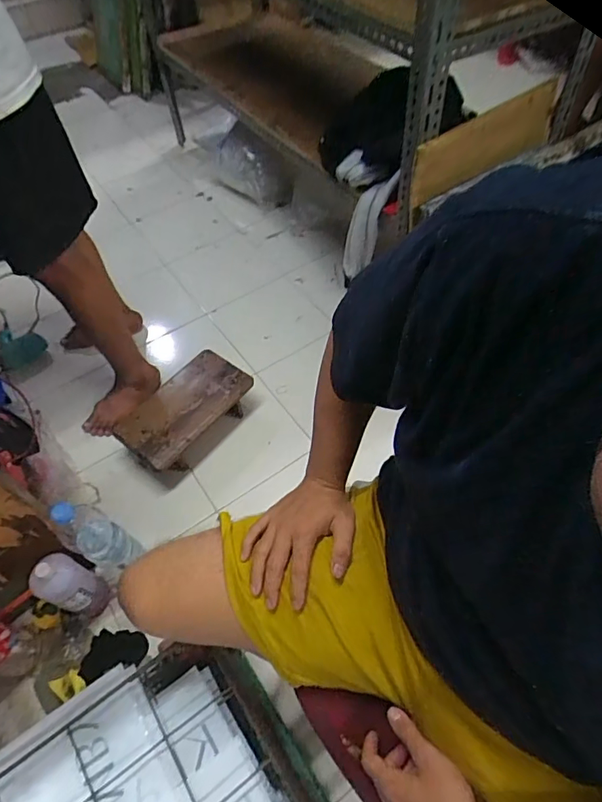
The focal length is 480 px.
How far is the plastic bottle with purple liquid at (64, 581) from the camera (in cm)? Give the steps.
Endpoints: (33, 567), (108, 604)
True span ≈ 16.7 cm
Apparent span = √((108 − 33)² + (604 − 567)²) = 84 px
Depth = focal length × true span ÷ apparent span = 480 × 16.7 ÷ 84 = 95.4 cm
